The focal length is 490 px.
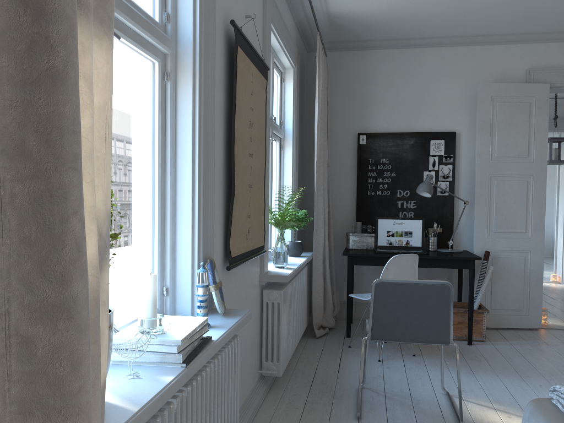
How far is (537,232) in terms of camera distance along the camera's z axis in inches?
183

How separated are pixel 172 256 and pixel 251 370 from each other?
50.4 inches

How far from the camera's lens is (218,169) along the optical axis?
85.7 inches

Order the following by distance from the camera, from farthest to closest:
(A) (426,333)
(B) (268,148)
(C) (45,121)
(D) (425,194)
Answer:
(D) (425,194)
(B) (268,148)
(A) (426,333)
(C) (45,121)

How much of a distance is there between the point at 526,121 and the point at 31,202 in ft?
16.0

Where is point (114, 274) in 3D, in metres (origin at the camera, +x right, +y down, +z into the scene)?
(-0.53, 0.17, 1.54)

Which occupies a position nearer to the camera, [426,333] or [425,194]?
[426,333]

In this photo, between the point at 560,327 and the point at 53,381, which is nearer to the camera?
the point at 53,381

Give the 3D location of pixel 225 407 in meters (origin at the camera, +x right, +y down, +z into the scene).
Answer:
(-0.21, 0.71, 1.85)

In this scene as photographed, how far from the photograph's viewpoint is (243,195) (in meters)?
2.44

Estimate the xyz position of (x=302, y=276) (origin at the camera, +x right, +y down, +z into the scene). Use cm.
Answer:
(17, 45, 394)

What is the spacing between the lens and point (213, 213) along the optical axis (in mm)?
2031

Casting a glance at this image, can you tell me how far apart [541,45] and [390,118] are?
1539 mm

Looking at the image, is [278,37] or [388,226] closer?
[278,37]

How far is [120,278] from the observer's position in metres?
1.58

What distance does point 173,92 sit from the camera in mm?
1838

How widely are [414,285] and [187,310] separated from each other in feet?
4.25

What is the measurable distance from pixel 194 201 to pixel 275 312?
54.0 inches

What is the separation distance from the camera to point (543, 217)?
4.64 meters

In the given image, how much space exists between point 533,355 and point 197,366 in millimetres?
3440

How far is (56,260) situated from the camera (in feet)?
1.99

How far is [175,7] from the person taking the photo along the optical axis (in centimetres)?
184

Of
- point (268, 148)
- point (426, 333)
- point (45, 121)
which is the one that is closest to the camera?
point (45, 121)
